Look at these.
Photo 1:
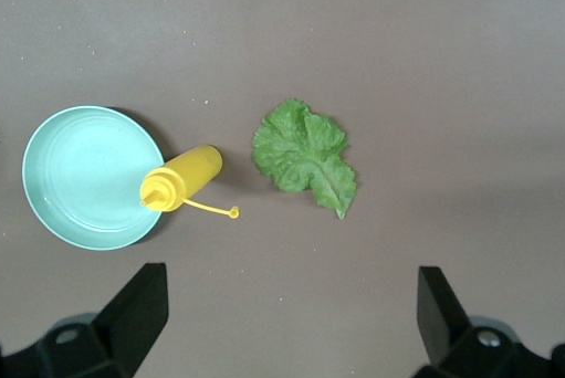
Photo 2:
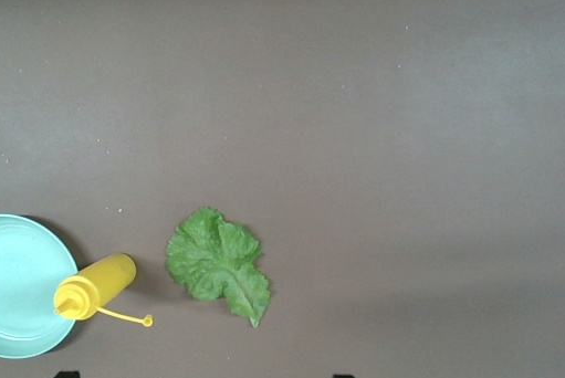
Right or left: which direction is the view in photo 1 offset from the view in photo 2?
left
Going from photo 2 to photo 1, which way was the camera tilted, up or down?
down
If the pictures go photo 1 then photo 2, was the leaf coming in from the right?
yes
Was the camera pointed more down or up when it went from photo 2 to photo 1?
down
